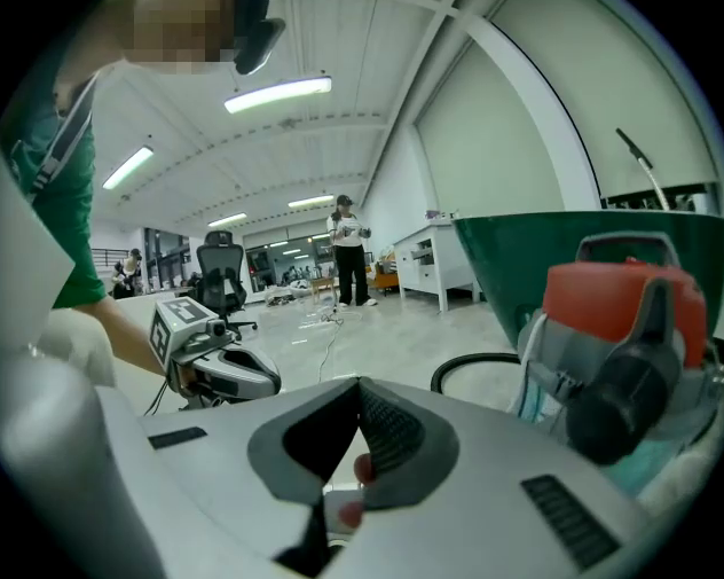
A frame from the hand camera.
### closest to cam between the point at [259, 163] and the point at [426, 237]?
the point at [426, 237]

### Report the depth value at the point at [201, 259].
1.27 meters

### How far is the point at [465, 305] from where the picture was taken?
1.47 meters

